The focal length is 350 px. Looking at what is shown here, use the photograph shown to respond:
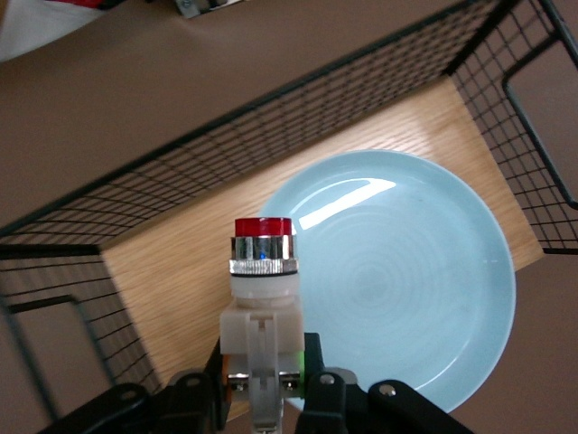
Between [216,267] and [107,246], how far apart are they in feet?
0.256

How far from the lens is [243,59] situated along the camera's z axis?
41.8 centimetres

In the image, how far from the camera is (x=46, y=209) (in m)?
0.156

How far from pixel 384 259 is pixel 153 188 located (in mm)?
158

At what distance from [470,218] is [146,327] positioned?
237 mm

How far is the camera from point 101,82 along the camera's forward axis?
41.6 centimetres

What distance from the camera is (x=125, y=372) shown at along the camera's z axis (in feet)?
0.777

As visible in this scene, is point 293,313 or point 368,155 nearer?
point 293,313

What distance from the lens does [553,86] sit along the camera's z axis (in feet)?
1.367

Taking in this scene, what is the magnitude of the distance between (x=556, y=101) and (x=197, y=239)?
448 mm

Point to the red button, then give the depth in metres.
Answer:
(263, 245), 0.124 metres

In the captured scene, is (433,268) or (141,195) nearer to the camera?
(141,195)

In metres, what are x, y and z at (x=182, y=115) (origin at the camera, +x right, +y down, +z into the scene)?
(-0.130, -0.126, 0.416)

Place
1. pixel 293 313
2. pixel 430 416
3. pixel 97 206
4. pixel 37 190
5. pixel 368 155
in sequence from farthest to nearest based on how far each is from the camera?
pixel 37 190
pixel 368 155
pixel 97 206
pixel 293 313
pixel 430 416

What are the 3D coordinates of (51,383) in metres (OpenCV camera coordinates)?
(-0.276, 0.187, 0.398)

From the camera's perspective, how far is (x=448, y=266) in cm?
24.5

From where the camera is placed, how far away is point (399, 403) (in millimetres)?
102

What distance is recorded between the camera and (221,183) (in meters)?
0.245
